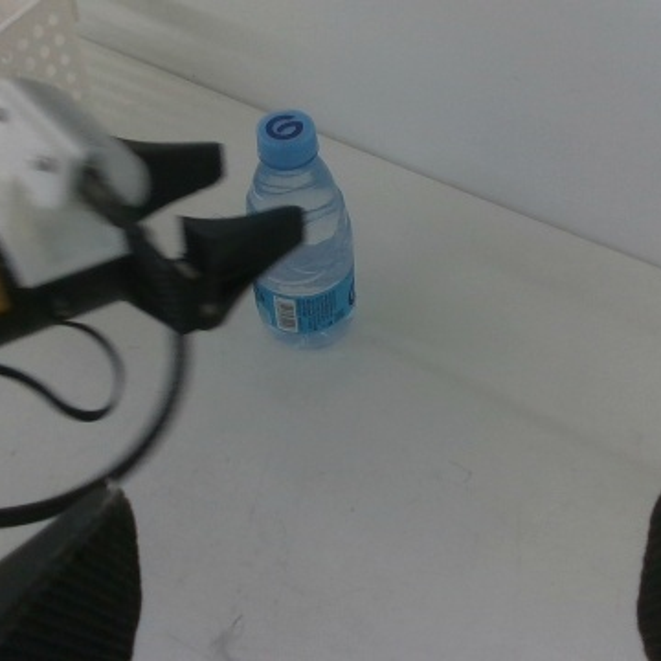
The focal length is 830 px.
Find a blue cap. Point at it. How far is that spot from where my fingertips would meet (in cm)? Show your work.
Where the fingertips would meet: pixel (391, 549), depth ~ 11.9 cm
Blue cap: pixel (285, 131), depth ~ 45.2 cm
Ahead = object depth - fingertip depth = 45.2 - 11.9 = 33.3 cm
Right of the fingertips ~ -3.9 cm
Down from the fingertips ~ -13.9 cm
Distance = sqrt(ahead**2 + right**2 + down**2) = sqrt(33.3**2 + (-3.9)**2 + (-13.9)**2) = 36.3 cm
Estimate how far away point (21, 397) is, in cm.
55.0
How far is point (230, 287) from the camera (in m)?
0.388
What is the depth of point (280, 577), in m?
0.478
